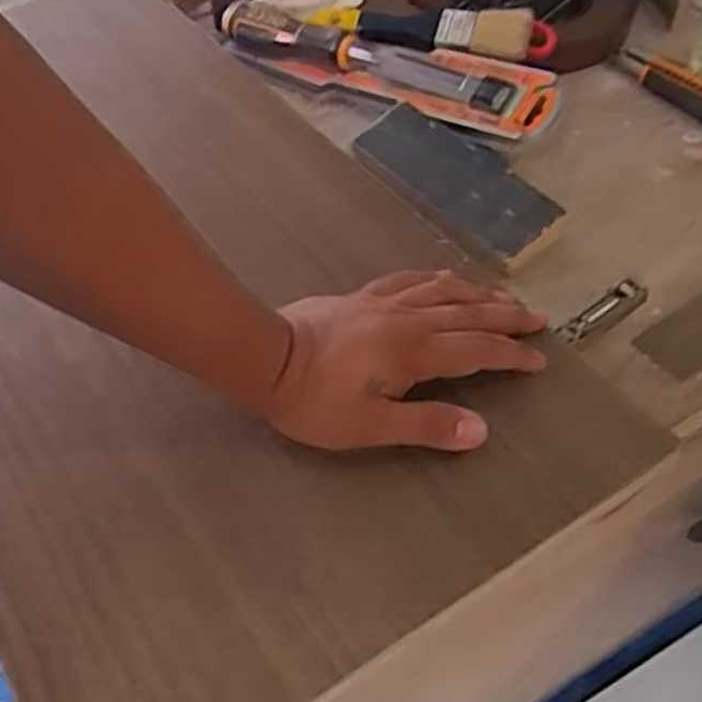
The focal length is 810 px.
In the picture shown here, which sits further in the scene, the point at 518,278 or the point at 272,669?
the point at 518,278

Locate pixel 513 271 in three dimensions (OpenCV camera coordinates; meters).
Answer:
(0.109, -0.053, 0.555)

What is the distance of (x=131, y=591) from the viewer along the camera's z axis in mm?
399

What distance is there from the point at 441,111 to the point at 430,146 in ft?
0.131

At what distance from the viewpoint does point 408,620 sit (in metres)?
0.381

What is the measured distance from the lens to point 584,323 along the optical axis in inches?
20.09

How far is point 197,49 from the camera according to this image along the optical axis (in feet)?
2.338

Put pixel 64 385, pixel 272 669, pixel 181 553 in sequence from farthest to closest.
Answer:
pixel 64 385 → pixel 181 553 → pixel 272 669

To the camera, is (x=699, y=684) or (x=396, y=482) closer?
(x=396, y=482)

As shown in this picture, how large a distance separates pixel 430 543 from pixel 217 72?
462 mm

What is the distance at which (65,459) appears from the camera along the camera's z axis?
44.7cm

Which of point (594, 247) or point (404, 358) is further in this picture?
point (594, 247)

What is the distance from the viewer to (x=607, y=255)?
581 mm

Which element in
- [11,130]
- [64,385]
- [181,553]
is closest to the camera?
[11,130]

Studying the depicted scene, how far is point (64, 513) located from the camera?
1.399ft

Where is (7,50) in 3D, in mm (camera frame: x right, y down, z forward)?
(-126, -110, 294)

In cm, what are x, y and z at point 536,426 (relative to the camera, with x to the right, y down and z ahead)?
(10.0, 4.1, 44.6)

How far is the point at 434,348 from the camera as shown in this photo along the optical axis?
43.9 centimetres

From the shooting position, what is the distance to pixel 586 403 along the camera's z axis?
459 mm

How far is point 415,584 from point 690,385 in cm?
23.0

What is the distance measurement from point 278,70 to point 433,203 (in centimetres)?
23.9

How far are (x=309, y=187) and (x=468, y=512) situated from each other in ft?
0.937

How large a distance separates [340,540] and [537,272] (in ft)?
0.827
